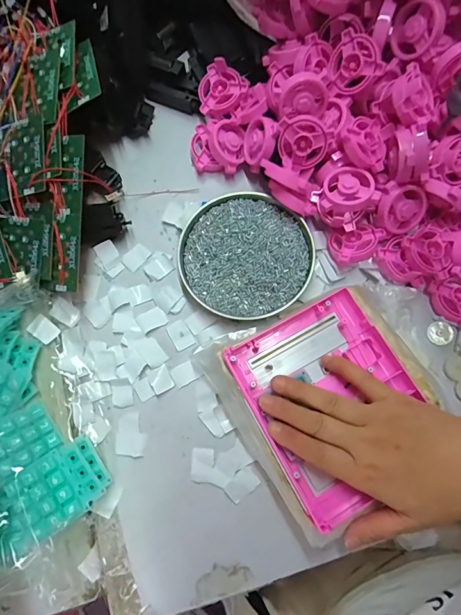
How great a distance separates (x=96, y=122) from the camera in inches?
16.58

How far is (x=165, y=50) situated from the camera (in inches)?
18.05

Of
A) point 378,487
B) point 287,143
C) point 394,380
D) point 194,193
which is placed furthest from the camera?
point 194,193

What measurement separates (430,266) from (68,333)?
37.1 centimetres

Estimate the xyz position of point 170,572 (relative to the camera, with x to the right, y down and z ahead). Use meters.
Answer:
(-0.053, 0.233, 0.331)

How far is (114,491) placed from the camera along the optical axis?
0.348 meters

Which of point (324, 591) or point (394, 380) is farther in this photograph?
point (324, 591)

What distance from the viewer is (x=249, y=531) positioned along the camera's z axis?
1.098 ft

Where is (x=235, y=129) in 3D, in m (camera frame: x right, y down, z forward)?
(0.005, -0.198, 0.418)

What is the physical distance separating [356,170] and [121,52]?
288mm

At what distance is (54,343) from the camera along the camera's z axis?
1.243 ft

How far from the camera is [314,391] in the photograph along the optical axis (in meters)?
0.317

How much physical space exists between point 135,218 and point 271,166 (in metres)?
0.161

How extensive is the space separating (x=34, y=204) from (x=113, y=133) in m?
0.131

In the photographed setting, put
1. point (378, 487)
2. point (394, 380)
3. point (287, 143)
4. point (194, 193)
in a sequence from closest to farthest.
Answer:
point (378, 487)
point (394, 380)
point (287, 143)
point (194, 193)

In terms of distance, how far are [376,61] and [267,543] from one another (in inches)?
17.78

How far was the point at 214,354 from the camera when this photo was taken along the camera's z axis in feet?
1.139

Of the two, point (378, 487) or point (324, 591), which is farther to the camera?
point (324, 591)

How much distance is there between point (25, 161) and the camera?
0.348 meters

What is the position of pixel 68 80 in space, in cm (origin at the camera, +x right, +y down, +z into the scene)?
(-15.3, -21.4, 35.4)

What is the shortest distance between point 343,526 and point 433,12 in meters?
0.455

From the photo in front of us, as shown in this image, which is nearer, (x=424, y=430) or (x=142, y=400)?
(x=424, y=430)

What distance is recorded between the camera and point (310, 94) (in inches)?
14.13
